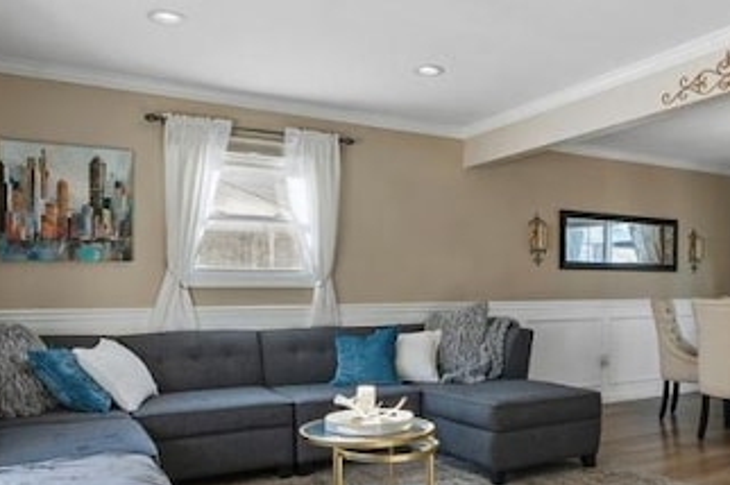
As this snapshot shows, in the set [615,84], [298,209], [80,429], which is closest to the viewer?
[80,429]

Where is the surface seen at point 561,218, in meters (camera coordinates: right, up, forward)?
(1.76, 0.21, 6.30)

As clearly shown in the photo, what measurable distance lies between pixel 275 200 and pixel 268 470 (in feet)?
6.35

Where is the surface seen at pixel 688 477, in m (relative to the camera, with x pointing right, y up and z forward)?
(1.80, -1.30, 3.71)

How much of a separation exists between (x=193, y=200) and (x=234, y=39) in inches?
47.5

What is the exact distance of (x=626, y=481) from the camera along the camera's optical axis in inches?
144

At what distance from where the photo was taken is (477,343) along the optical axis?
15.4 feet

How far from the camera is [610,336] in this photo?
252 inches

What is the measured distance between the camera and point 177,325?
482 centimetres

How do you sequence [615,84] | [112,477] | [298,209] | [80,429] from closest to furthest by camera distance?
[112,477] → [80,429] → [615,84] → [298,209]

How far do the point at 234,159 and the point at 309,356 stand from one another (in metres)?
1.44

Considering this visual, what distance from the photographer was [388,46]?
4.07 metres

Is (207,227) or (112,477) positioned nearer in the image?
(112,477)

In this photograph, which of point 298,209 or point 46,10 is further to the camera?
point 298,209

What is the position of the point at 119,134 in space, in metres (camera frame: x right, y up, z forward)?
(-1.50, 0.65, 4.82)

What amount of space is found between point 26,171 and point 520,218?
12.0ft

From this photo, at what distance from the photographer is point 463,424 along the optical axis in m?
4.00

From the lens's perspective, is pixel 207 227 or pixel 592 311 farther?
pixel 592 311

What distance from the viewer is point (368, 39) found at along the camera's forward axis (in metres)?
3.97

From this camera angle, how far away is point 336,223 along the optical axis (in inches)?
209

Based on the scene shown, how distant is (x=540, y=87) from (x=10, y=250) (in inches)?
133

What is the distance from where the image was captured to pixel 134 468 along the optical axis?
2.57 m

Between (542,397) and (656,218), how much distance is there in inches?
144
